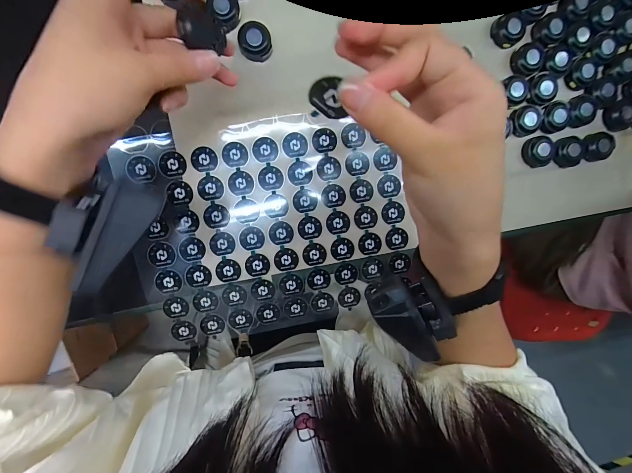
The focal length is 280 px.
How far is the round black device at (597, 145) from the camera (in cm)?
29.8
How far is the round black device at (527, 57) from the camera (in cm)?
28.0
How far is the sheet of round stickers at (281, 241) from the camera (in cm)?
28.1
